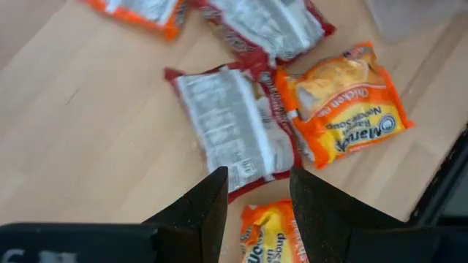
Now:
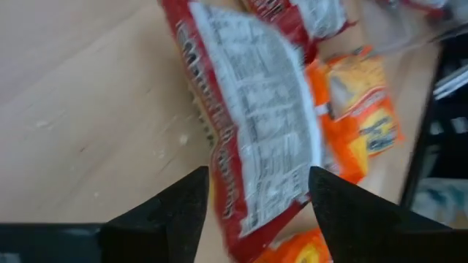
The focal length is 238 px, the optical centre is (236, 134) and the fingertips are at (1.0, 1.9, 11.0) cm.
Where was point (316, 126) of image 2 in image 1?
[263, 132]
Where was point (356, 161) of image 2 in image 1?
[325, 151]
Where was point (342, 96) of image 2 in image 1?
[308, 102]
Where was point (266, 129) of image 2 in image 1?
[216, 139]
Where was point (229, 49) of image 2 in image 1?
[196, 98]
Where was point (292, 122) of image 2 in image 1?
[237, 133]
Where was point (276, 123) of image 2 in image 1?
[223, 136]
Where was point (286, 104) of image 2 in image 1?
[230, 123]
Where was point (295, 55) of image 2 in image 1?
[247, 87]
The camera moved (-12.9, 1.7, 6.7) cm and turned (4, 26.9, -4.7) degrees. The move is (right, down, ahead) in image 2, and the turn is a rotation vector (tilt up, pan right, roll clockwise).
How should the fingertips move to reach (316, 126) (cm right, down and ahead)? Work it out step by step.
Match in image 1: (263, 132)
Lens distortion: small
Corrected for the turn = (263, 132) rotated by (-4, -26.9, 4.7) degrees = (147, 147)
Parallax in x = 147 - 316 = -169 px
Pixels from centre = 147 - 236 = -89 px
Depth = (focal length × move right - pixels from centre × move ahead) / parallax = (238 × (-12.9) - (-89) × 6.7) / (-169) = (-3070.2 - (-596.3)) / (-169) = -2473.9 / (-169) = 14.6 cm
Right of the camera = (x - centre x) × depth / focal length = (316 - 236) × 14.6 / 238 = 4.9 cm
Down from the camera = (y - centre y) × depth / focal length = (126 - 134) × 14.6 / 238 = -0.5 cm
Offset = (right, down, depth) - fingertips = (4.9, -0.5, 14.6) - (1.0, 1.9, 11.0) = (3.9, -2.4, 3.6) cm
Between the fingers? no
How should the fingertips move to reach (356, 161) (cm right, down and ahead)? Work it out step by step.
Match in image 1: (325, 151)
Lens distortion: small
Corrected for the turn = (325, 151) rotated by (-4, -26.9, 4.7) degrees = (207, 169)
Parallax in x = 207 - 356 = -149 px
Pixels from centre = 207 - 236 = -29 px
Depth = (focal length × move right - pixels from centre × move ahead) / parallax = (238 × (-12.9) - (-29) × 6.7) / (-149) = (-3070.2 - (-194.3)) / (-149) = -2875.9 / (-149) = 19.3 cm
Right of the camera ≈ 9.9 cm
Down from the camera ≈ 2.2 cm
Offset = (right, down, depth) - fingertips = (9.9, 2.2, 19.3) - (1.0, 1.9, 11.0) = (8.9, 0.3, 8.3) cm
Between the fingers? no
